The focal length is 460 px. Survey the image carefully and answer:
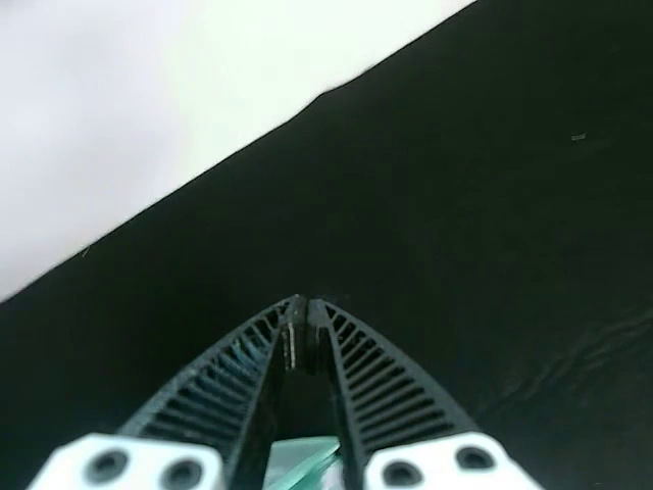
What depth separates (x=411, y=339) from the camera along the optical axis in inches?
13.26

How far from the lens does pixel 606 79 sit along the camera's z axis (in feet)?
1.115

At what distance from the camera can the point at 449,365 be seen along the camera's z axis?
0.323 metres

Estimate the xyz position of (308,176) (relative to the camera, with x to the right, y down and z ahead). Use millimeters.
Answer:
(-13, -56, 411)

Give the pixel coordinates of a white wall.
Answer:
(154, 92)

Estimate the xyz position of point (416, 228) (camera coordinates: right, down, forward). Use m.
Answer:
(0.074, -0.008, 0.363)

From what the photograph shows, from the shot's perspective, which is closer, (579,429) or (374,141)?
(579,429)

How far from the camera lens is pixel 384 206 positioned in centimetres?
37.9

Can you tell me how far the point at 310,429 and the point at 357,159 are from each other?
22.0 centimetres

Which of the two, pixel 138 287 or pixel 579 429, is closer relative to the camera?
pixel 579 429

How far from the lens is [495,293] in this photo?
0.327 metres

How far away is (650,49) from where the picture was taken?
0.335m

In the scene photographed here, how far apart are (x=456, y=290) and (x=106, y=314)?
1.054ft

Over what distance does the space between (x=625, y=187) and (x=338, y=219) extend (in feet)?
0.684

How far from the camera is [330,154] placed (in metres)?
0.410

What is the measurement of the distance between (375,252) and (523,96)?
0.549ft

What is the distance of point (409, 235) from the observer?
1.194 feet
